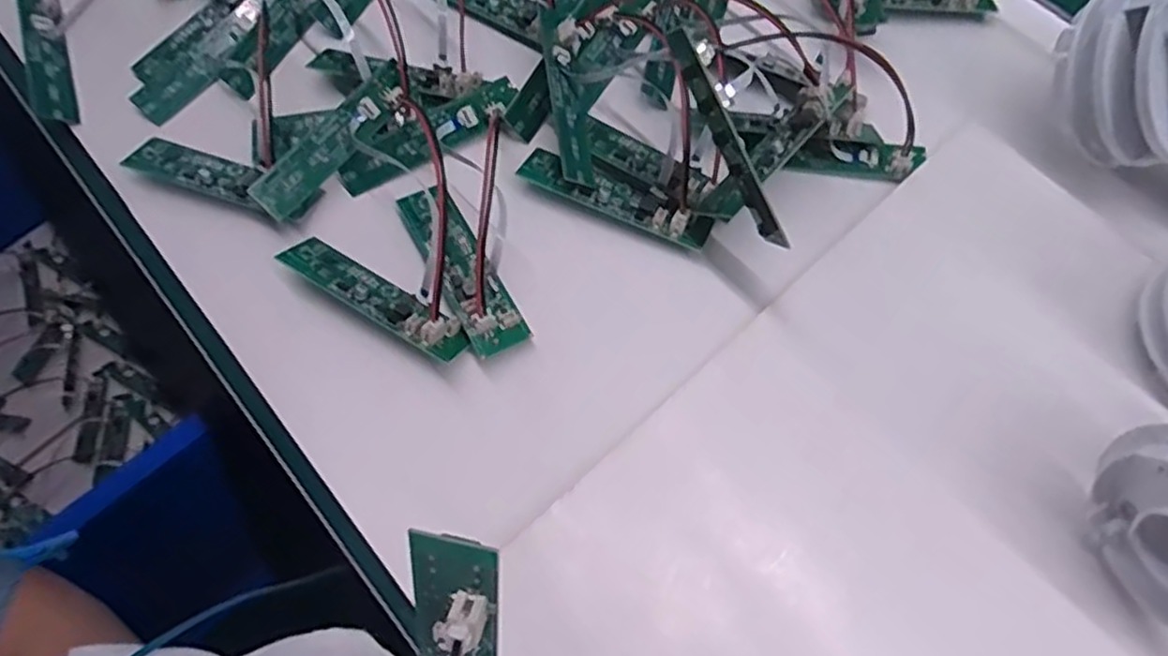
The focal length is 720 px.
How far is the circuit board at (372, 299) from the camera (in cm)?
27.7
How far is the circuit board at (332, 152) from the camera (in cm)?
30.0
